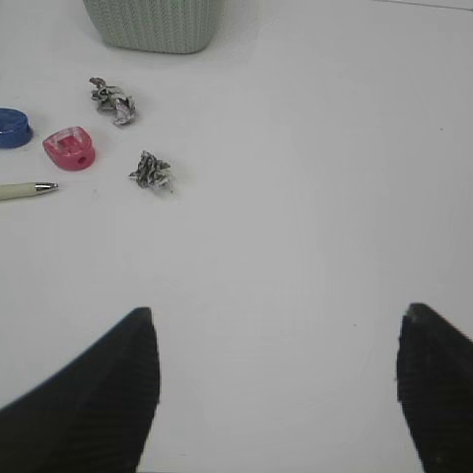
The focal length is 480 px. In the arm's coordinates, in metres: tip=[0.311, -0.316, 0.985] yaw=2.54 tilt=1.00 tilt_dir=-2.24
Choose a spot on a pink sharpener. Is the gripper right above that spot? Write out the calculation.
Pink sharpener: at (68, 147)
Where the gripper would land: (232, 447)
Error right in the picture: about -0.153 m
Error up in the picture: about 0.243 m
Picture right, in the arm's axes = (cos(yaw), sin(yaw)) = (cos(2.54), sin(2.54)) = (-0.824, 0.566)
Picture up, in the arm's axes = (-sin(yaw), cos(yaw)) = (-0.566, -0.824)
Move = error right * picture right + error up * picture up = -0.153 * (-0.824, 0.566) + 0.243 * (-0.566, -0.824) = (-0.011, -0.287) m
Goal = tip + move = (0.311, -0.316) + (-0.011, -0.287) = (0.300, -0.603) m
Distance to move = sqrt((-0.011)^2 + (-0.287)^2) = 0.287 m
Lined up (within 0.02 m)? 0.287 >= 0.02, so no
